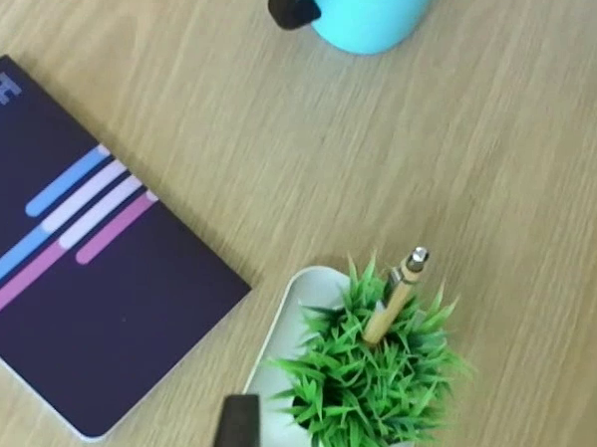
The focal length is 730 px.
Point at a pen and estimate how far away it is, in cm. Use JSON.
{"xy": [404, 276], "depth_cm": 31.6}
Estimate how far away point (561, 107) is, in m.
0.547
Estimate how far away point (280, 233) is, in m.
0.475
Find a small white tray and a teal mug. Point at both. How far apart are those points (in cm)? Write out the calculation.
Small white tray: pixel (315, 288), depth ≈ 46.7 cm
Teal mug: pixel (364, 7), depth ≈ 47.1 cm
Difference across the image ≈ 18.4 cm
Depth difference = 47.1 − 46.7 = 0.4 cm
Straight-line distance = √(difference across the image² + depth difference²) = √(18.4² + 0.4²) = 18.4 cm
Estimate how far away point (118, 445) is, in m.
0.425
